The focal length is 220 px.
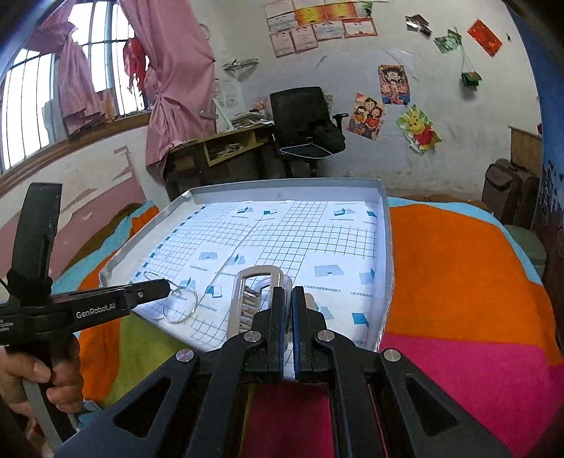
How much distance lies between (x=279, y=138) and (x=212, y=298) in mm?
1557

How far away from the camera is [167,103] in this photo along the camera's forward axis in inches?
40.61

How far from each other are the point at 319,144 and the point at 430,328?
55.37 inches

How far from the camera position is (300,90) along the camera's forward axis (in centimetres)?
148.0

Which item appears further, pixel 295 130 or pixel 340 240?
pixel 295 130

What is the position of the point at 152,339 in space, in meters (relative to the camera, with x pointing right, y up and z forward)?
(-0.140, -0.110, 0.182)

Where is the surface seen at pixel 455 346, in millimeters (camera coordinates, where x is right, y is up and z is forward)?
(127, -80, 107)

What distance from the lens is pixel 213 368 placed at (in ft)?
0.211

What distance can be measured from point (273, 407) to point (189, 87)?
5.505 feet

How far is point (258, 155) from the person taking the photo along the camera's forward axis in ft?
6.594

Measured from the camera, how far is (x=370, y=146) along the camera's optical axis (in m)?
1.639

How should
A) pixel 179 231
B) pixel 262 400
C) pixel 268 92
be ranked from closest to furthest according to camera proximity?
1. pixel 262 400
2. pixel 179 231
3. pixel 268 92

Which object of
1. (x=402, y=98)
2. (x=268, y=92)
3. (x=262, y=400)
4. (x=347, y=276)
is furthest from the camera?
(x=268, y=92)

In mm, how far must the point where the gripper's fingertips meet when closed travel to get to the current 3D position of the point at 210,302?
93

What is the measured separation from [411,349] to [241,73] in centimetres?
231.0

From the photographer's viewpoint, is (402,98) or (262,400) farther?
(402,98)

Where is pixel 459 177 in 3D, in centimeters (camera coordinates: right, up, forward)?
(156.3, 53.8, 140.2)

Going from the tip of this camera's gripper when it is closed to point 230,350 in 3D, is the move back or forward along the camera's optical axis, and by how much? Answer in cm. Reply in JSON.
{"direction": "back", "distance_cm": 6.1}

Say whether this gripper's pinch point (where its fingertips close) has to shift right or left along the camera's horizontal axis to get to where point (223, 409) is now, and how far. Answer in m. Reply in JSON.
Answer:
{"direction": "left", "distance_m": 0.017}

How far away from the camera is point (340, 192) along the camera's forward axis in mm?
277

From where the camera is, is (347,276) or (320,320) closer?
(320,320)

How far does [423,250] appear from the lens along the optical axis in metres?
0.186

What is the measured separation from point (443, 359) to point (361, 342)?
0.226 feet

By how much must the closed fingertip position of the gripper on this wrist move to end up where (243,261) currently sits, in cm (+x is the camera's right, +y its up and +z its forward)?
(-4.3, 1.1, 9.5)

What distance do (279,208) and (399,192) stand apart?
1.795 meters

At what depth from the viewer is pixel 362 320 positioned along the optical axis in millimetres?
141

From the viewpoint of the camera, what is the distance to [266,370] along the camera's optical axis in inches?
2.56
